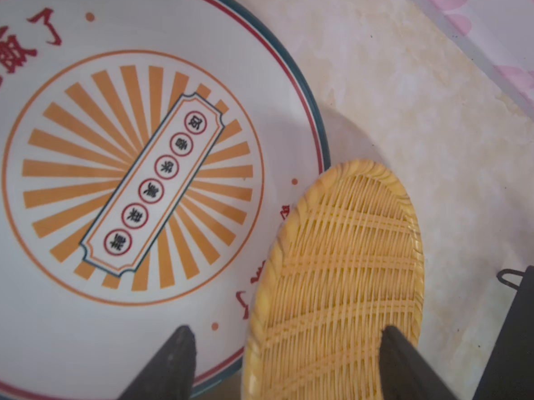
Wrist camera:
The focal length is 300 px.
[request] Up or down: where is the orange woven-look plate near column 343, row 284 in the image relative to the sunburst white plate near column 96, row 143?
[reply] Down
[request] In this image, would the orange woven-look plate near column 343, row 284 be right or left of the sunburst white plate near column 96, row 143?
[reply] Right
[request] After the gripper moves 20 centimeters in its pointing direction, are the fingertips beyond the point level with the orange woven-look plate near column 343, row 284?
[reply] Yes
